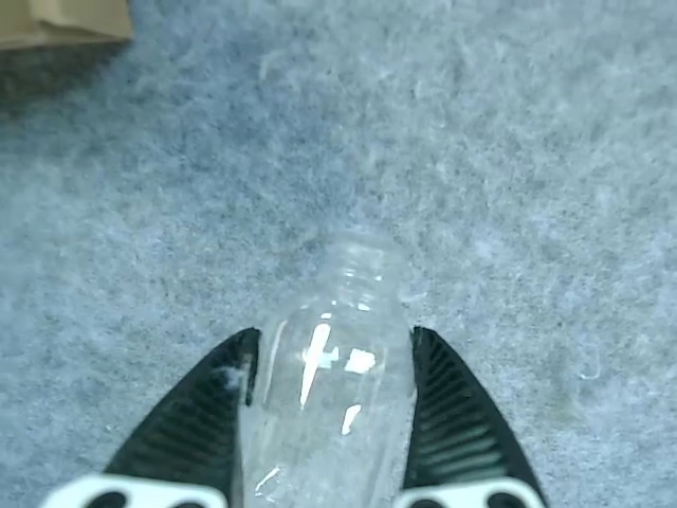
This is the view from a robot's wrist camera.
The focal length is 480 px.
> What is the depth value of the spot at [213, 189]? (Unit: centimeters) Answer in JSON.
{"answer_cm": 15.2}
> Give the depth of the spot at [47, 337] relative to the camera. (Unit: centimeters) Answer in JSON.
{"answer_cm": 17.2}
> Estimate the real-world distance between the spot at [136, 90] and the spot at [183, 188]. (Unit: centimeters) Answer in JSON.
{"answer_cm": 3.1}
